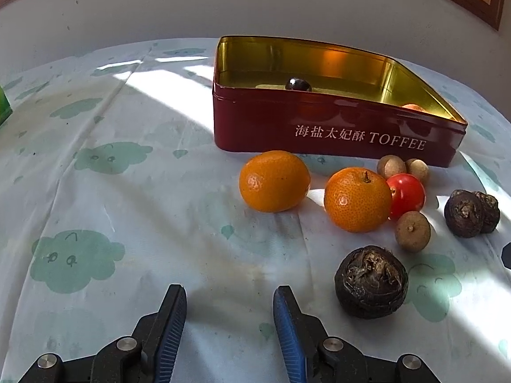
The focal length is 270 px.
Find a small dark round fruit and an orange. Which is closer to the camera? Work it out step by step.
Small dark round fruit: at (370, 278), depth ≈ 11.1 cm
Orange: at (274, 180), depth ≈ 14.3 cm
Depths: 11.1 < 14.3
Closer: small dark round fruit
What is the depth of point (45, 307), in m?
0.120
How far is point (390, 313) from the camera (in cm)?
10.9
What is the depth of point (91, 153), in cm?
20.3
